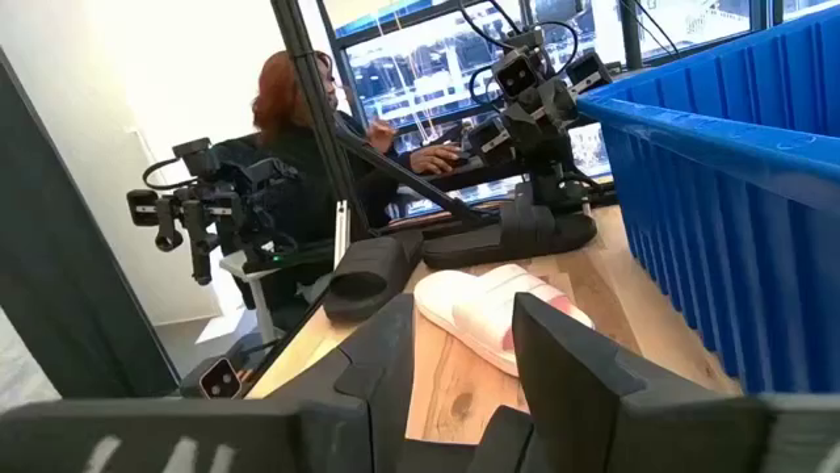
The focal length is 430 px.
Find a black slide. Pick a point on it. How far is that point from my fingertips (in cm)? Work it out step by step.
Where the fingertips would meet: at (469, 311), depth ≈ 10.9 cm
Black slide: at (381, 260), depth ≈ 61.0 cm
Ahead = object depth − fingertip depth = 61.0 − 10.9 = 50.1 cm
Right of the fingertips ≈ -7.8 cm
Down from the fingertips ≈ 1.3 cm
Straight-line distance = √(ahead² + right² + down²) = √(50.1² + (-7.8)² + 1.3²) = 50.7 cm
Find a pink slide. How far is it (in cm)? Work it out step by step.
Pixel: (465, 301)
Edges: (473, 349), (528, 272)
Apparent span = √((528 − 473)² + (349 − 272)²) = 95 px
Physical span ≈ 9.7 cm
Distance = focal length × physical span / apparent span = 430 × 9.7 / 95 = 43.9 cm
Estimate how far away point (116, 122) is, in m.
2.27
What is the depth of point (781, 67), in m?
0.47
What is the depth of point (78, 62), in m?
2.19
